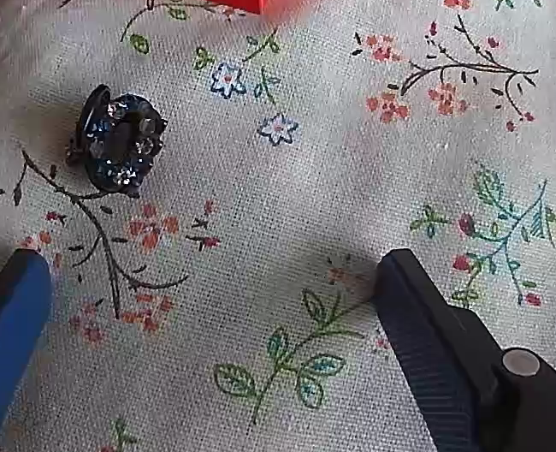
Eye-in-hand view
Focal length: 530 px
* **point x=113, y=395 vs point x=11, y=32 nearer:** point x=113, y=395
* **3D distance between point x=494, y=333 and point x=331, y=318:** 4 cm
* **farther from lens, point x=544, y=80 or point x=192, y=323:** point x=544, y=80
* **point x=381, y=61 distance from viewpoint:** 14 cm
